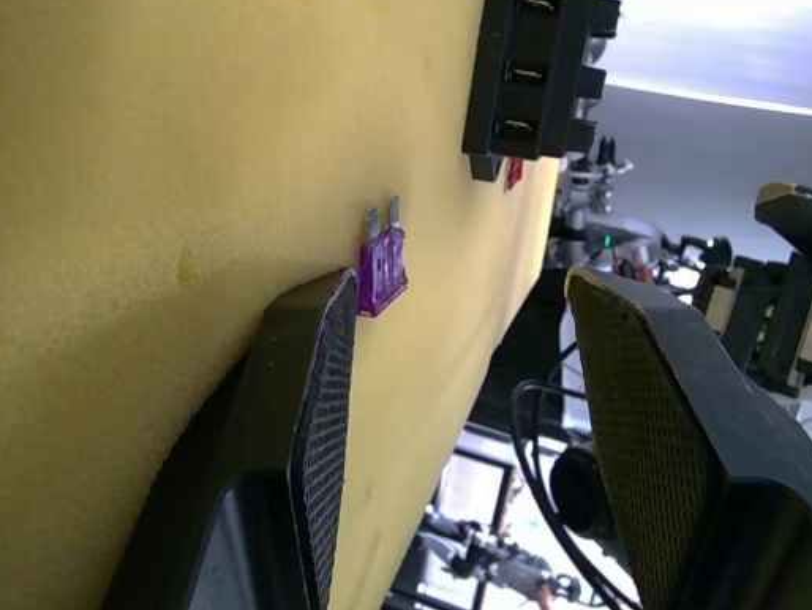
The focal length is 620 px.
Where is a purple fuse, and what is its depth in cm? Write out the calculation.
Pixel: (383, 267)
Endpoints: (379, 209), (383, 310)
Size in the image = √((383 − 379)² + (310 − 209)²) = 101 px
True size ≈ 2.0 cm
Depth = focal length × true size / size in the image = 620 × 2.0 / 101 = 12.3 cm
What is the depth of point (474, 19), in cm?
16.8
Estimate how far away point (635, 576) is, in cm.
7.1
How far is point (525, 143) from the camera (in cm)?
18.5
